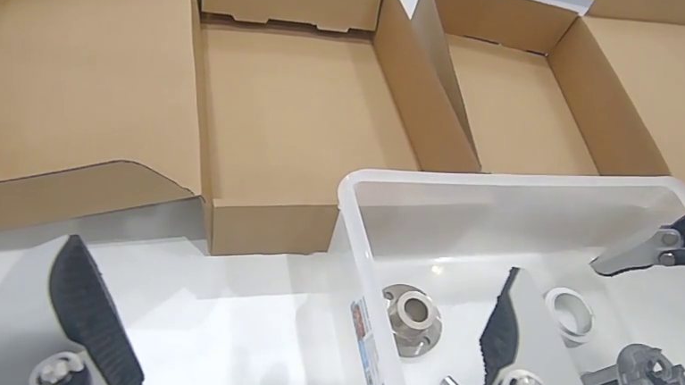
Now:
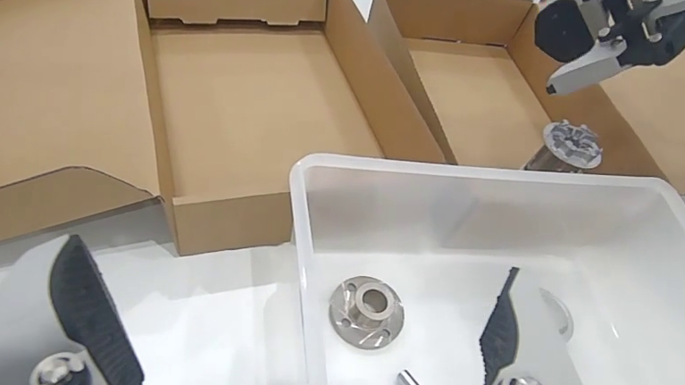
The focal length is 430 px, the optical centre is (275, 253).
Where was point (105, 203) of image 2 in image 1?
[151, 197]
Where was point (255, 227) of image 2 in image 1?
[291, 234]
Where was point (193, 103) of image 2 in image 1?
[234, 100]
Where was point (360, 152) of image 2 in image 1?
[400, 165]
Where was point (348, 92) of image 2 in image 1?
[389, 101]
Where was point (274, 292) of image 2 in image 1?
[307, 300]
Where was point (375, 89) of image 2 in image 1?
[419, 102]
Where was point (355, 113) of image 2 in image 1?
[395, 124]
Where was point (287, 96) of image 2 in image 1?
[328, 101]
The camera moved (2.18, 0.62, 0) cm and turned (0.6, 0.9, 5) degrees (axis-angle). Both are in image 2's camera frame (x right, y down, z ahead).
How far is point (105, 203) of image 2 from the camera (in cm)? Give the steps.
In image 1: (151, 197)
Lens distortion: small
With the camera's turn undone = (151, 197) rotated by (-0.6, -0.9, -5) degrees = (140, 213)
Parallax in x = 140 - 105 = 35 px
Pixels from centre = 140 - 275 = -135 px
Depth = (focal length * move right - pixels from centre * move ahead) / parallax = (430 * 2.18 - (-135) * 0) / 35 = (937.4 - 0) / 35 = 937.4 / 35 = 26.8 cm
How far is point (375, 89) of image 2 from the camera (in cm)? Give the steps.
In image 1: (419, 102)
Lens distortion: small
With the camera's turn undone = (419, 102) rotated by (-0.6, -0.9, -5) degrees = (398, 96)
Parallax in x = 398 - 375 = 23 px
Pixels from centre = 398 - 275 = 123 px
Depth = (focal length * move right - pixels from centre * move ahead) / parallax = (430 * 2.18 - 123 * 0) / 23 = (937.4 - 0) / 23 = 937.4 / 23 = 40.8 cm
